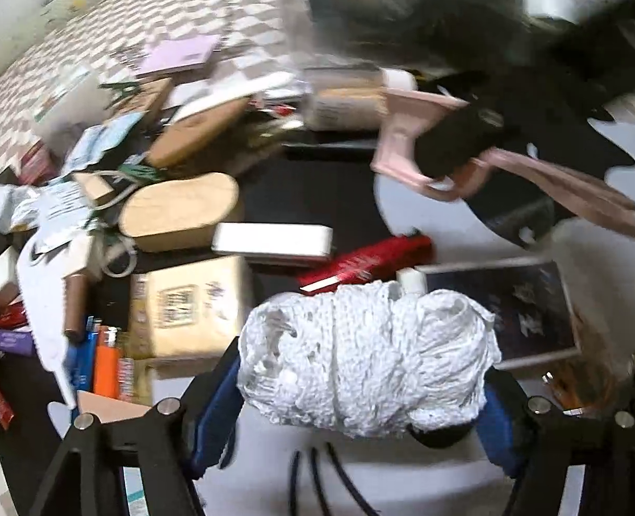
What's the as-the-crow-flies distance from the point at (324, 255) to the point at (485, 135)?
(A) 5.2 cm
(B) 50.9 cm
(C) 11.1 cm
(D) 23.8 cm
C
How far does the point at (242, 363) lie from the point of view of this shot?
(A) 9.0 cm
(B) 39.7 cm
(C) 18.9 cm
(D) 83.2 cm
A
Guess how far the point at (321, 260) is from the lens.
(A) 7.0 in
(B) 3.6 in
A
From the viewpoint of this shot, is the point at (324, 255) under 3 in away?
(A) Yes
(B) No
B
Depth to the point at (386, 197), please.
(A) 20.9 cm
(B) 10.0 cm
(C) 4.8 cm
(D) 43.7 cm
A
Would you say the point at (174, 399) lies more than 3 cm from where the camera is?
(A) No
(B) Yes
B
